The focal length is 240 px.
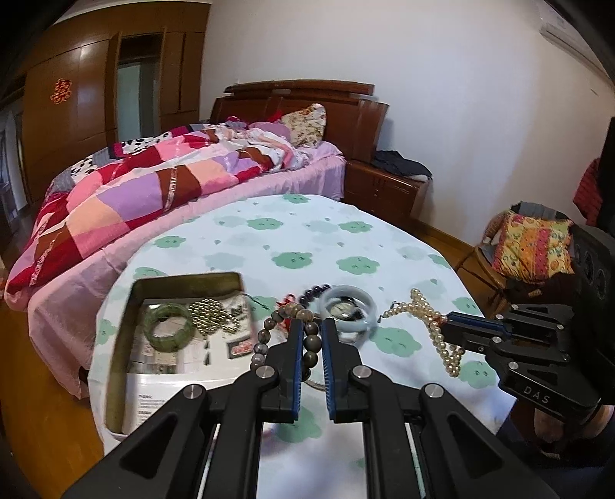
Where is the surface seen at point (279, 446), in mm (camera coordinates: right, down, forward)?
(-27, 163, 164)

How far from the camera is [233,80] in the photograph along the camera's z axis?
2095mm

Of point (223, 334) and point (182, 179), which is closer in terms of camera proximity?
point (223, 334)

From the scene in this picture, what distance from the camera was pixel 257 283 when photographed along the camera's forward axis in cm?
33.9

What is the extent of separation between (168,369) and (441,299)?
38.4cm

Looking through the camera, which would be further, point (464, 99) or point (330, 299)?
point (464, 99)

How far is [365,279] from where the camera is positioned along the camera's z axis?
0.364 meters

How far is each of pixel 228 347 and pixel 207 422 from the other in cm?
19.6

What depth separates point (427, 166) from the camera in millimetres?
1501

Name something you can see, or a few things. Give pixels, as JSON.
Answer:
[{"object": "green bangle", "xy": [169, 326]}]

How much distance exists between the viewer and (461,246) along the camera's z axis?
160.1 cm

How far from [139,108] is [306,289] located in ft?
13.620

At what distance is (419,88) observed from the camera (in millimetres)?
1210

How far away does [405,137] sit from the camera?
148.5 centimetres

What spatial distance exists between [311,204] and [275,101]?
73.07 inches

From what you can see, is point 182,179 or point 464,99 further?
point 464,99

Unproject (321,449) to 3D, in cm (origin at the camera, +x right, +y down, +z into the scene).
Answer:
(1.1, 16.6, 16.5)

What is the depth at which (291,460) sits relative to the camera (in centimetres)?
15.4
